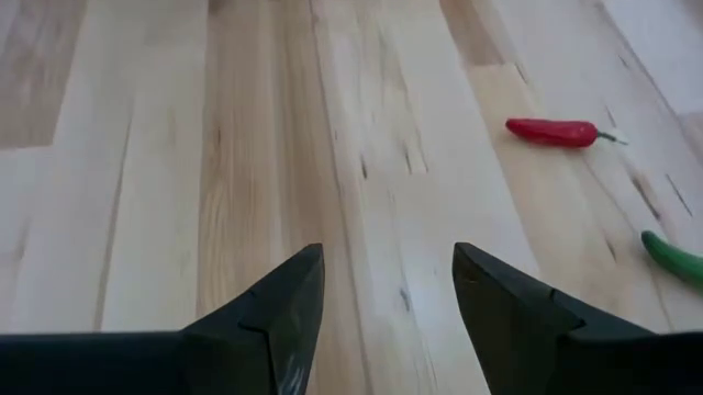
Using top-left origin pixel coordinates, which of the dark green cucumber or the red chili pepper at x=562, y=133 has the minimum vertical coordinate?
the red chili pepper
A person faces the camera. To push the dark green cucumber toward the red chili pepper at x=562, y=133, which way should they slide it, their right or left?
right
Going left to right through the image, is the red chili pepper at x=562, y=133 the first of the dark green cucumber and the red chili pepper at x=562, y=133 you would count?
yes
